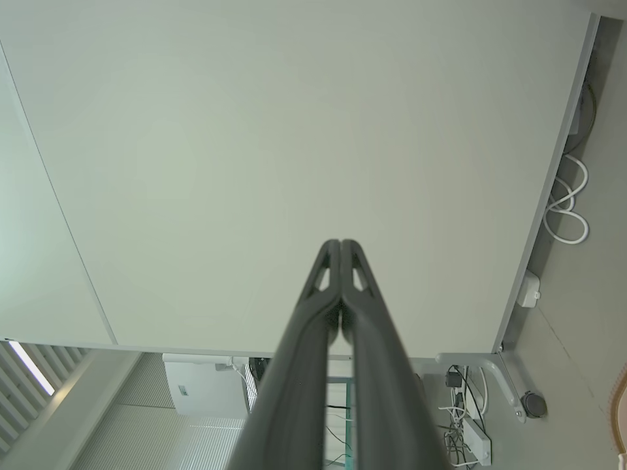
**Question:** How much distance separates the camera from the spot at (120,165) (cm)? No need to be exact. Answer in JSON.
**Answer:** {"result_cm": 75}

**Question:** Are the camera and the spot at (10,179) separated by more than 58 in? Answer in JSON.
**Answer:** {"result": false}

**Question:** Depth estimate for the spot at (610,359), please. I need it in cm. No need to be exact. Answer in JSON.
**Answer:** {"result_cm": 56}

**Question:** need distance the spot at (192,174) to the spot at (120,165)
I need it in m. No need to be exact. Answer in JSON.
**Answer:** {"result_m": 0.16}

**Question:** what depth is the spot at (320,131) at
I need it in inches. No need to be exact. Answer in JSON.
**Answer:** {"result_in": 26}

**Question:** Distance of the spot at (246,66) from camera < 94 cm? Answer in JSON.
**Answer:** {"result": true}

